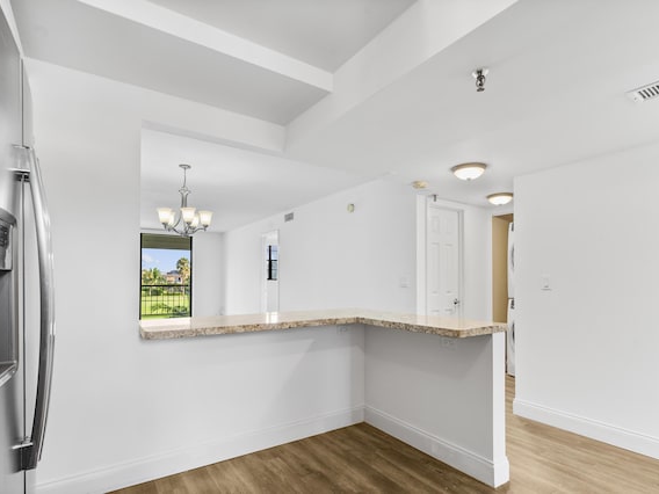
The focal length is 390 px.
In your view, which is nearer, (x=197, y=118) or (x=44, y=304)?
(x=44, y=304)

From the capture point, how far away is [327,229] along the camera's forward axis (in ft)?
18.3

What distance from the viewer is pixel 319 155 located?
123 inches

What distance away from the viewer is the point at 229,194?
18.4ft

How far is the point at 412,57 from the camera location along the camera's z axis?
71.0 inches

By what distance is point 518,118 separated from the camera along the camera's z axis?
2376mm

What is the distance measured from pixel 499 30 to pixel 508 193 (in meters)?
3.36

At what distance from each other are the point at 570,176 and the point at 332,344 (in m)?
2.49

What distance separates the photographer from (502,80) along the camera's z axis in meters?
1.90

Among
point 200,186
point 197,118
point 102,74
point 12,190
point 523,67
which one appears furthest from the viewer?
point 200,186

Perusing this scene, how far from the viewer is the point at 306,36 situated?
2.03 meters

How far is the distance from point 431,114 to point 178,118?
158cm

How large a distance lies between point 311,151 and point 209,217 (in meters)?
2.03

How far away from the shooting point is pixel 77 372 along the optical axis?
2.10 metres

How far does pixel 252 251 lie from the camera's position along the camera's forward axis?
8.23 meters

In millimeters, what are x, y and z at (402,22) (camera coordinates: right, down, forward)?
(345, -1069, 1862)

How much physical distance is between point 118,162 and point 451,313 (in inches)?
161

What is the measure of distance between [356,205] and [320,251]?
38.6 inches

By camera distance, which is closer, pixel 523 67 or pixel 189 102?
pixel 523 67

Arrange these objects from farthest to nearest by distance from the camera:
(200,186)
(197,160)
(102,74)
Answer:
(200,186), (197,160), (102,74)

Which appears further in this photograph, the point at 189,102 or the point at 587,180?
the point at 587,180

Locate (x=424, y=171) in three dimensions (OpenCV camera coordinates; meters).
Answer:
(0.88, -0.71, 3.63)

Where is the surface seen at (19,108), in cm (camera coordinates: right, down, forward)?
(-78, -35, 98)
